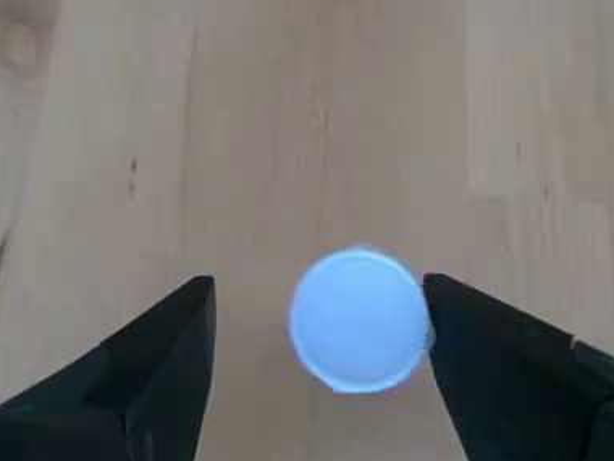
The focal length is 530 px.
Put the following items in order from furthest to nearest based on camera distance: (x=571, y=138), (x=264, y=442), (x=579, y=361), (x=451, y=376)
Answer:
(x=571, y=138)
(x=264, y=442)
(x=451, y=376)
(x=579, y=361)

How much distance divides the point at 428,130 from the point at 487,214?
0.034 meters

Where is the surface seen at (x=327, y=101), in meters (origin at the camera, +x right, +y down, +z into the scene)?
(0.007, -0.044, 0.175)

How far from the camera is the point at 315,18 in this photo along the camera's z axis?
0.181 meters

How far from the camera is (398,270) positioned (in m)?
0.098

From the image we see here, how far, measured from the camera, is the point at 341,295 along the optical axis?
9.8 cm

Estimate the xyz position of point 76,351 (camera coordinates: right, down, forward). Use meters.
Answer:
(-0.070, 0.037, 0.153)

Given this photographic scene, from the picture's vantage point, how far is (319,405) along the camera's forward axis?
0.155 m

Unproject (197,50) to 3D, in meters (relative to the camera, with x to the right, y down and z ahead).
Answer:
(-0.038, -0.063, 0.176)

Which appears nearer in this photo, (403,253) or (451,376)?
(451,376)

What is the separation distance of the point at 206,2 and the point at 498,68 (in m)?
0.106

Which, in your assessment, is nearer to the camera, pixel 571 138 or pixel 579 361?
pixel 579 361

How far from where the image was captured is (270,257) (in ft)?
0.535

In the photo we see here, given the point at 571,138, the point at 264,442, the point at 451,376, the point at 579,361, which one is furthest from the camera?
the point at 571,138

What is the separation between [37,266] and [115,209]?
3.0cm

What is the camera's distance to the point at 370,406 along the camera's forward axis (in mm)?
156

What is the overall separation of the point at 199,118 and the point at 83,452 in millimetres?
138

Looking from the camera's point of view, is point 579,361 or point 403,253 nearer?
point 579,361

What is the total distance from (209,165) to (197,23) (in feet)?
0.176

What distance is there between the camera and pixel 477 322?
0.088 meters

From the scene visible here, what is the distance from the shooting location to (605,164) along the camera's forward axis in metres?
0.177

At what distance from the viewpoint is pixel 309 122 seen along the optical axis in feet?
0.568

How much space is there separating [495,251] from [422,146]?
41 millimetres
